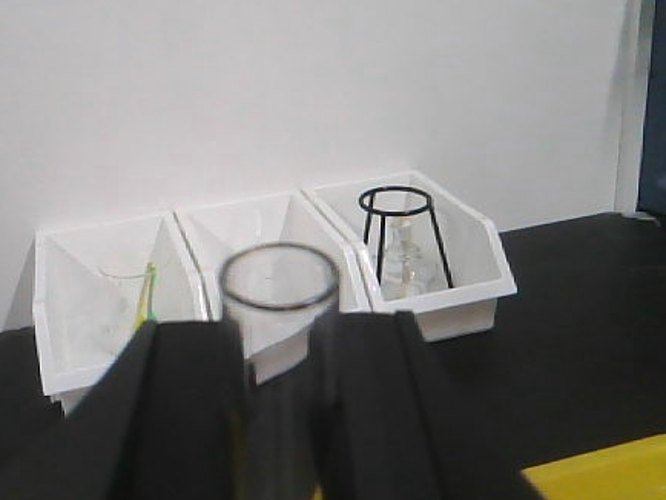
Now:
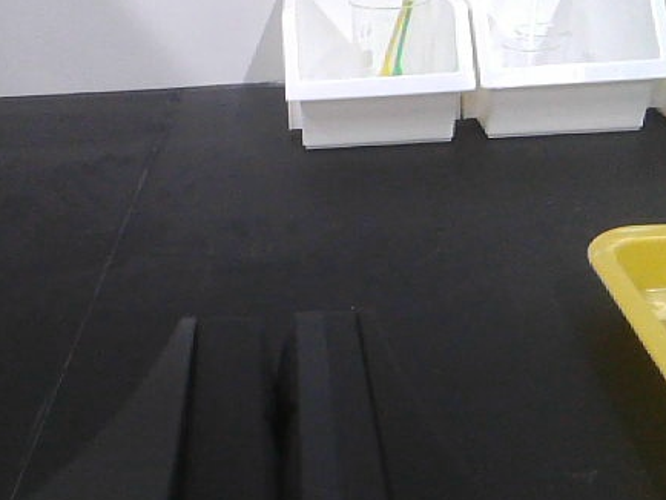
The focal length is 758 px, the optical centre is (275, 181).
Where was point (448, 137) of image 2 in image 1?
hidden
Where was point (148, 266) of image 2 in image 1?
out of view
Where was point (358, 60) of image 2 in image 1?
[113, 304]
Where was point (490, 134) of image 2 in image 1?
hidden
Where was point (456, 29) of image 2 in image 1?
[193, 303]
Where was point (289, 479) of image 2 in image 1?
on the gripper
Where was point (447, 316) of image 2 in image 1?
out of view
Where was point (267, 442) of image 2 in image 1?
on the gripper
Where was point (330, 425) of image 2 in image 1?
on the gripper
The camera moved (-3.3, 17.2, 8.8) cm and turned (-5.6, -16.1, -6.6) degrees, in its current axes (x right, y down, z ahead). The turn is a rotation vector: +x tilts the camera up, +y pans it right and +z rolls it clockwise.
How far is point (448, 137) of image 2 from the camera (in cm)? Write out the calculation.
In image 1: hidden, so can't triangulate
Depth by eye ≈ 65.2 cm
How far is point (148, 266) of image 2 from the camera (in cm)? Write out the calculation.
In image 1: out of view, so can't triangulate
Depth by eye ≈ 49.8 cm
